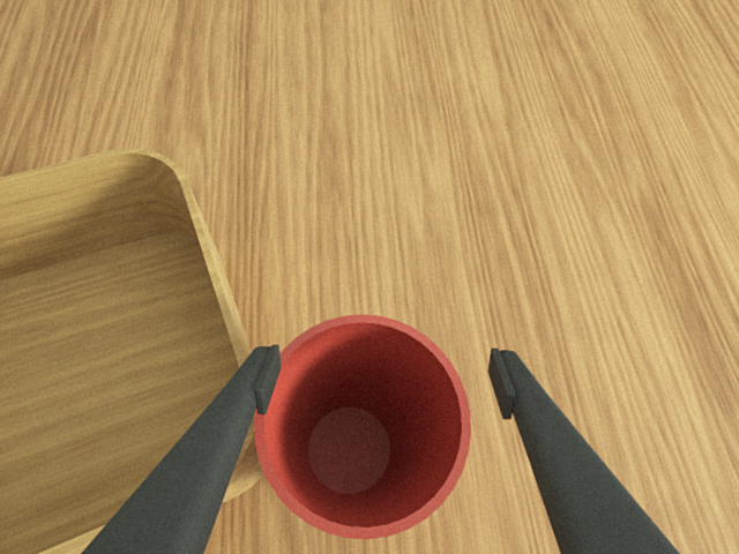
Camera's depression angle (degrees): 64
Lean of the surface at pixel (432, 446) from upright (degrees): 6
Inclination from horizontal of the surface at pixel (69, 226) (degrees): 90
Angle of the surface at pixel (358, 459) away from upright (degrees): 90
